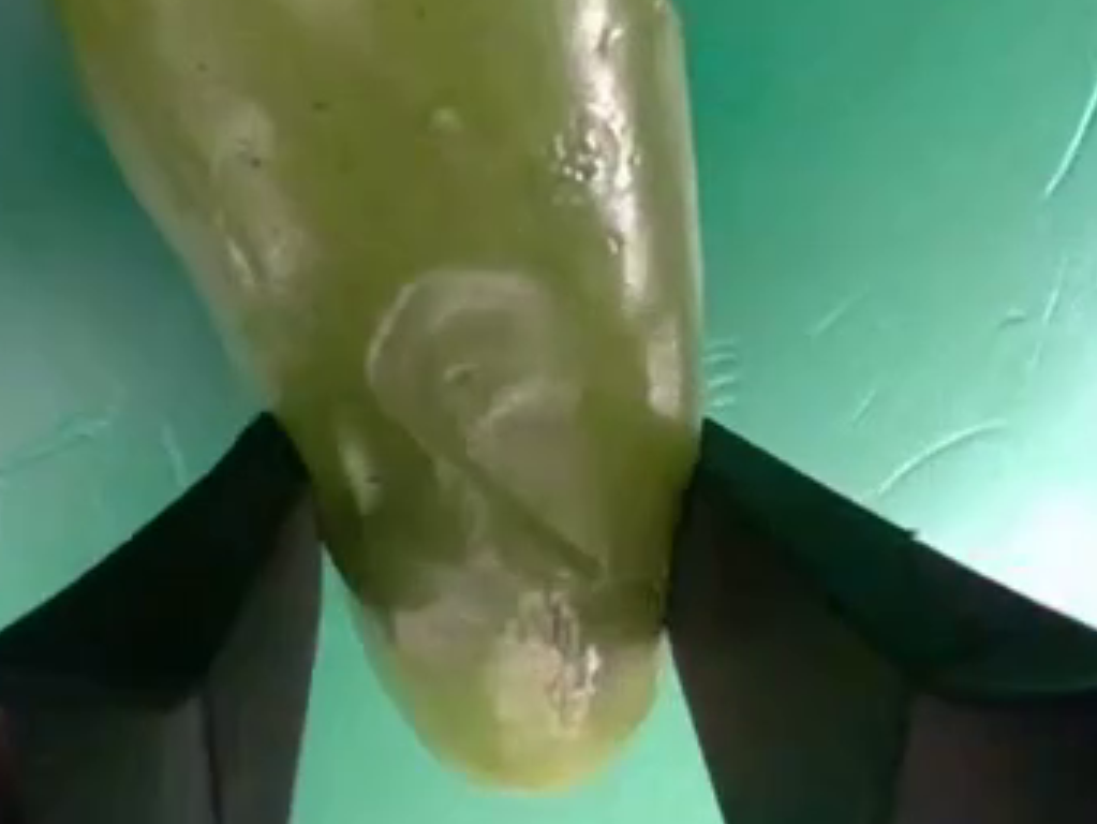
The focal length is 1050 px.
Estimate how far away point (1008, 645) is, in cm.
6.3
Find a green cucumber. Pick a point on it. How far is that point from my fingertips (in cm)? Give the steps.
Where the fingertips would meet: pixel (514, 468), depth ≈ 10.9 cm
Green cucumber: pixel (448, 101), depth ≈ 7.5 cm
Ahead = object depth - fingertip depth = 7.5 - 10.9 = -3.4 cm
Right of the fingertips ≈ -0.8 cm
Down from the fingertips ≈ -3.2 cm
Total distance = √(ahead² + right² + down²) = √((-3.4)² + (-0.8)² + (-3.2)²) = 4.7 cm
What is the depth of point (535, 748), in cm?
10.0
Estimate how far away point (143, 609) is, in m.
0.065
